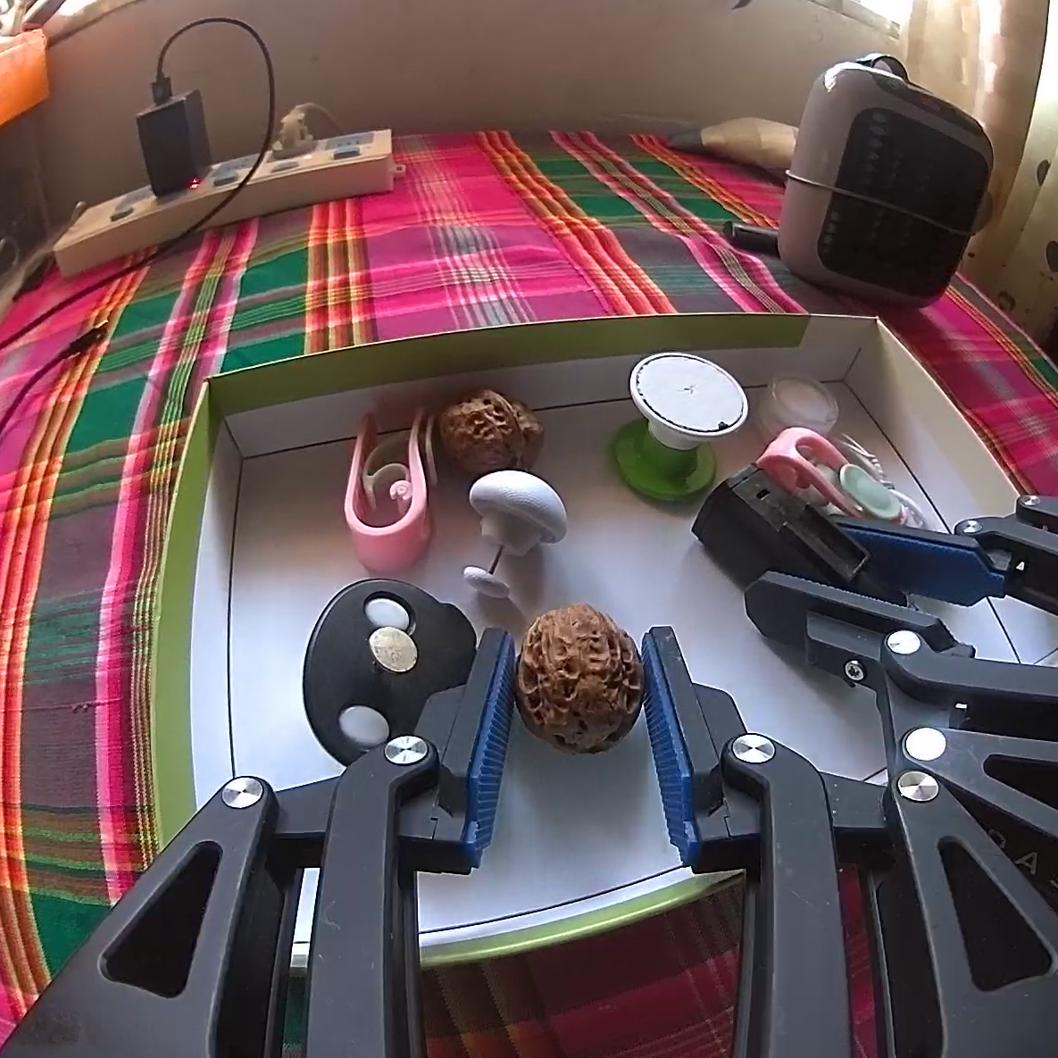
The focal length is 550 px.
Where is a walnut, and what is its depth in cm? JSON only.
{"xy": [578, 672], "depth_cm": 10.0}
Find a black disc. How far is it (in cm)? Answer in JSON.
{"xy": [345, 677], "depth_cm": 9.7}
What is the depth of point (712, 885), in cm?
7.2
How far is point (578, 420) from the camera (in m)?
0.18
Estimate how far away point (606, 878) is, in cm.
10.0
